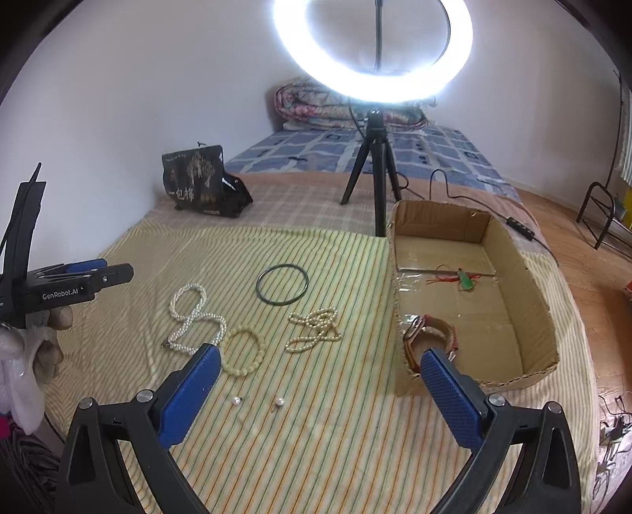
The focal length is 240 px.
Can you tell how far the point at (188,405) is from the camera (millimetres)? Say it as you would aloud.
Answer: sixty-nine millimetres
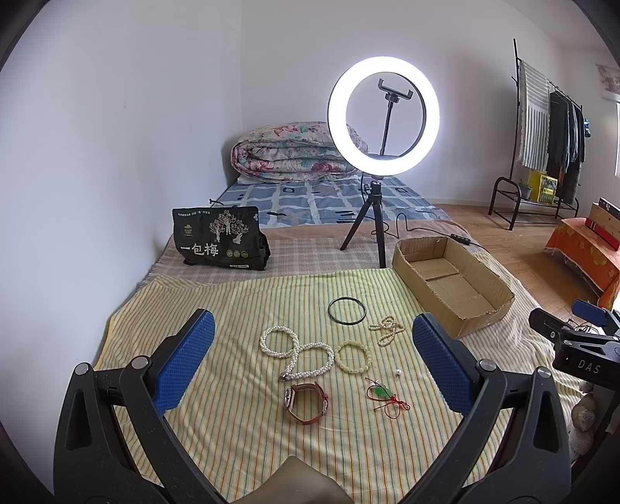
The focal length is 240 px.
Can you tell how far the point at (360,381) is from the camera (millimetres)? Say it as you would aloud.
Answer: two hundred ninety-five millimetres
